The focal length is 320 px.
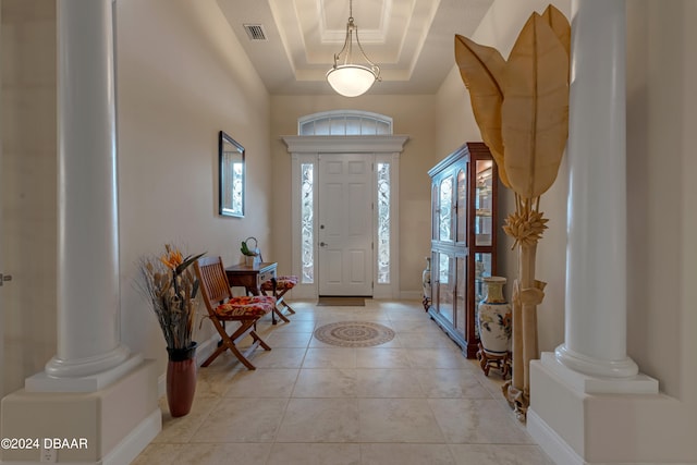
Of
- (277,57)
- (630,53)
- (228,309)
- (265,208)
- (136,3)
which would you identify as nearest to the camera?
(630,53)

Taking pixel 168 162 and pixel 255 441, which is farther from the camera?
pixel 168 162

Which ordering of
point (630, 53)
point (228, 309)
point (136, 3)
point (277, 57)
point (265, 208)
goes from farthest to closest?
point (265, 208) > point (277, 57) > point (228, 309) > point (136, 3) > point (630, 53)

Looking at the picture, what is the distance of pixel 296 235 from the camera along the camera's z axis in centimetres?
509

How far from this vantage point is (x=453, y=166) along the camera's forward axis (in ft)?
10.3

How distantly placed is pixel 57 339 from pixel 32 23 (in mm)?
1620

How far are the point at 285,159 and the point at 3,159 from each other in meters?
3.64

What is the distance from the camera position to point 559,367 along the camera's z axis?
1581 mm

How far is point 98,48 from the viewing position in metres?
1.52

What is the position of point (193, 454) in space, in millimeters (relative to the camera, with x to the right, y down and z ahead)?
(-773, 1106, 1582)

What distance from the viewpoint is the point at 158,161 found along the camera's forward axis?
2.17 meters

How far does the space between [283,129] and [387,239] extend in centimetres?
242

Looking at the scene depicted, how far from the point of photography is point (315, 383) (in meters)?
2.30

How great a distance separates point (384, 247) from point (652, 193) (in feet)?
12.5

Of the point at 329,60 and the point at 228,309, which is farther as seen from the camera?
the point at 329,60

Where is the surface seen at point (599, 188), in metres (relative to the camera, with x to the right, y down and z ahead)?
(1.16, -0.20, 1.46)

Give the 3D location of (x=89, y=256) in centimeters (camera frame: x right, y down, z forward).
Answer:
(-123, 11, 151)

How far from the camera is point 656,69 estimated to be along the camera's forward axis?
1432 mm

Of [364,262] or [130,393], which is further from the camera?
[364,262]

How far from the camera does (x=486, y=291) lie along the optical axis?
2.45 metres

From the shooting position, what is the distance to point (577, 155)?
1518 millimetres

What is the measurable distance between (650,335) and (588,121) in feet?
3.38

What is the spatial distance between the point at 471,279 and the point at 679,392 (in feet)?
4.74
